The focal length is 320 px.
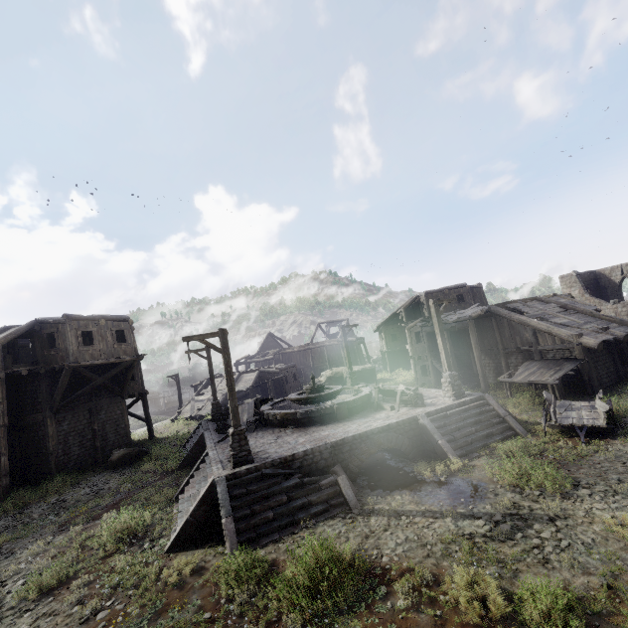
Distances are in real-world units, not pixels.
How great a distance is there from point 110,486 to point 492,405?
61.9ft

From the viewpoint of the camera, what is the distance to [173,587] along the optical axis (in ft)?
25.1

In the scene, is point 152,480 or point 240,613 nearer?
point 240,613

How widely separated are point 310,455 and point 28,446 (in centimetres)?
1931

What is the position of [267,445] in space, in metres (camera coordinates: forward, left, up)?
(12.76, 1.86, -5.33)

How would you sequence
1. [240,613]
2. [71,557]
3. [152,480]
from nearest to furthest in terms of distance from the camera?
[240,613] < [71,557] < [152,480]

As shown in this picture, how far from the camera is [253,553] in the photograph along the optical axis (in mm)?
7664

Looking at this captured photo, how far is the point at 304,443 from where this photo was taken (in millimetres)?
12141

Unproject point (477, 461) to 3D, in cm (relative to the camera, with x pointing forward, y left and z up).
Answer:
(1144, -590, -536)

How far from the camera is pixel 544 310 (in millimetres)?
21609

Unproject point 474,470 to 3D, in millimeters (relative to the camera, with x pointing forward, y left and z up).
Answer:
(10818, -5478, -5374)

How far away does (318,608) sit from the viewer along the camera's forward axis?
6028 mm

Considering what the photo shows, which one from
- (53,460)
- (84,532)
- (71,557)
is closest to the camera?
(71,557)

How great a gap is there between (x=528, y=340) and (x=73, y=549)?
24.4 meters

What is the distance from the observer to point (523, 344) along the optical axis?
67.7 feet

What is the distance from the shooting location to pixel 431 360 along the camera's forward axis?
25429 millimetres

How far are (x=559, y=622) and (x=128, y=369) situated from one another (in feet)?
82.6

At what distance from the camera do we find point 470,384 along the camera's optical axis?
76.1 ft

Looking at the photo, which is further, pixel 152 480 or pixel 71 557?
pixel 152 480

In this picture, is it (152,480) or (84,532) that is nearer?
(84,532)

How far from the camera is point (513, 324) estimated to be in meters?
21.2

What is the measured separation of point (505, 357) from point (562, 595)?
18695 millimetres

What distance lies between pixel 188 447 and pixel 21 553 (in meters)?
7.62
